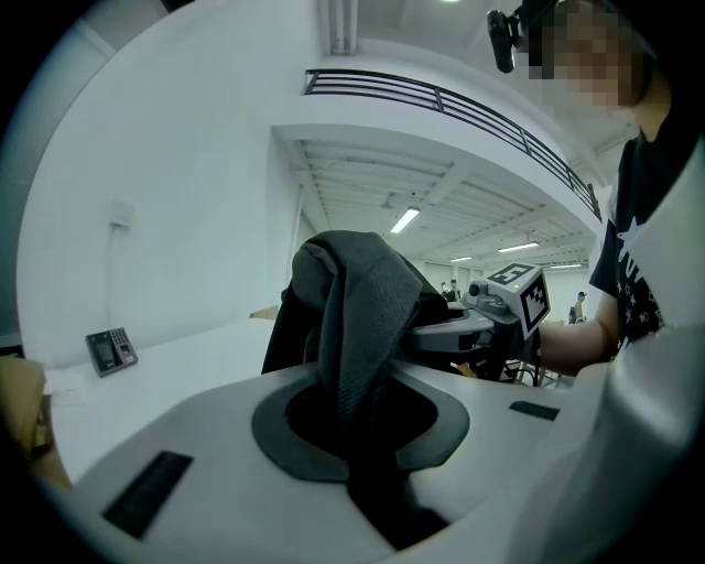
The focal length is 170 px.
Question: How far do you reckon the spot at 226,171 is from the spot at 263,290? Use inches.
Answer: Approximately 45in.

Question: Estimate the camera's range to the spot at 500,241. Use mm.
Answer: Approximately 3788mm.

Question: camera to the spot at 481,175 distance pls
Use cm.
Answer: Approximately 169cm.

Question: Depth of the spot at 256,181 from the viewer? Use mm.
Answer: Approximately 1142mm.

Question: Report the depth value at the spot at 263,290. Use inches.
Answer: Approximately 63in.

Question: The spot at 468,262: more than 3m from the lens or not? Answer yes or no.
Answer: Yes.

